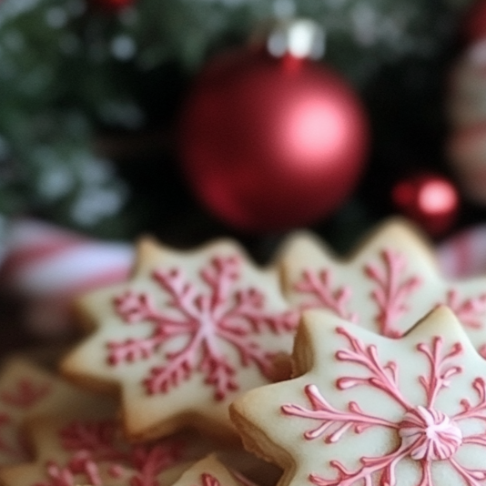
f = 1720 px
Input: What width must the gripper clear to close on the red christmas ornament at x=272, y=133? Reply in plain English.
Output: Somewhere near 2.5 in.
